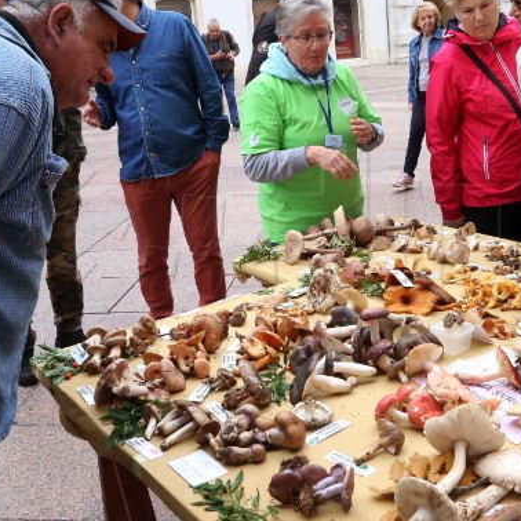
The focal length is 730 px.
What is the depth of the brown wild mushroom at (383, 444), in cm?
157.3
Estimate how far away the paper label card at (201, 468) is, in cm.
159.2
